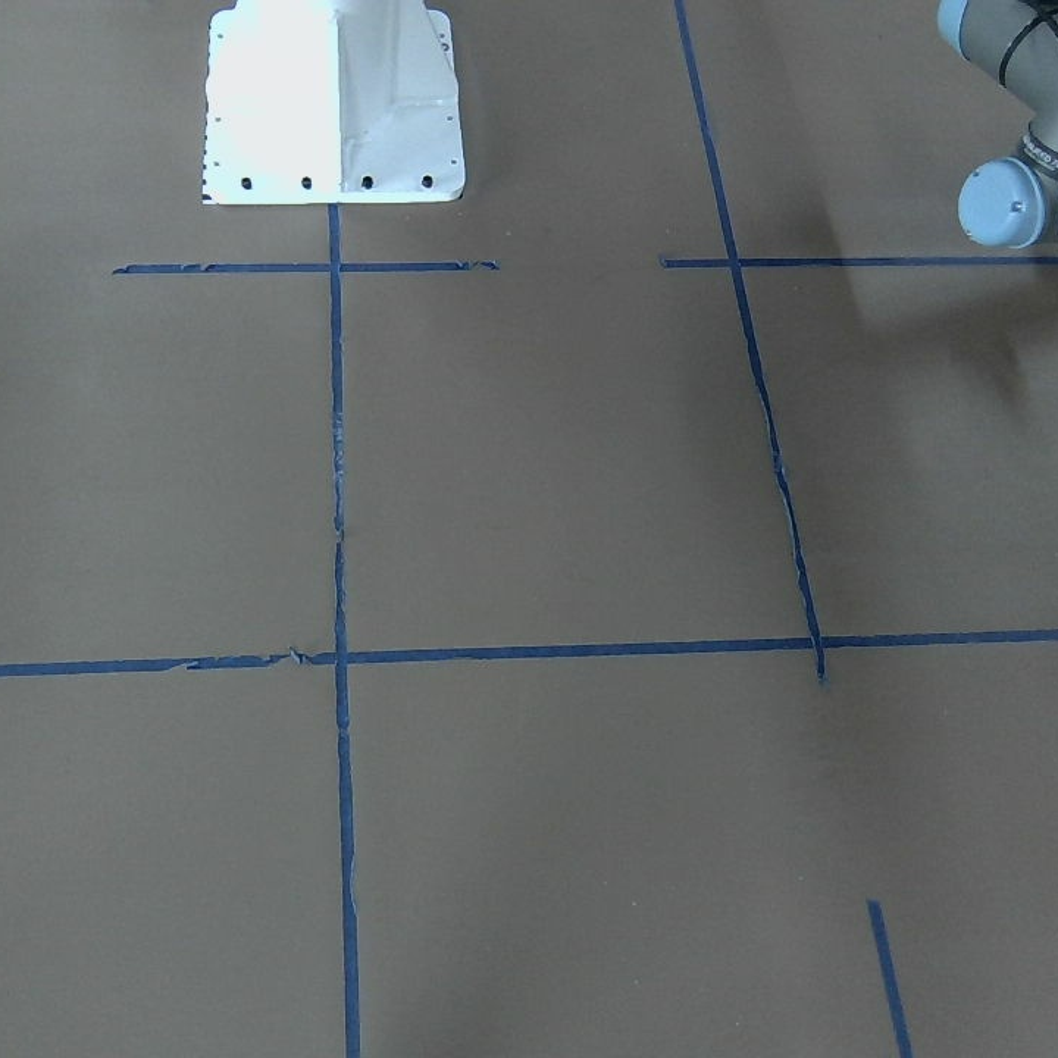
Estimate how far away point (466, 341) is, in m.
0.97
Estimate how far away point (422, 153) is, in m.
1.04
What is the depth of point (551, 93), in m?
1.11
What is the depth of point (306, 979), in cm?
73.4
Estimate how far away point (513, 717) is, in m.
0.82
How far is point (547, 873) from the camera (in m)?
0.77
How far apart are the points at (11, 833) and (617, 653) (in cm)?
49.6
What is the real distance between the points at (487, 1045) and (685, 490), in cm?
48.5
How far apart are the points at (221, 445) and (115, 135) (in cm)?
38.7
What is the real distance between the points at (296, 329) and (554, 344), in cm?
24.6
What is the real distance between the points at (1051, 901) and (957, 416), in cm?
43.1
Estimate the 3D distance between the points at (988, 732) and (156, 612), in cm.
69.2
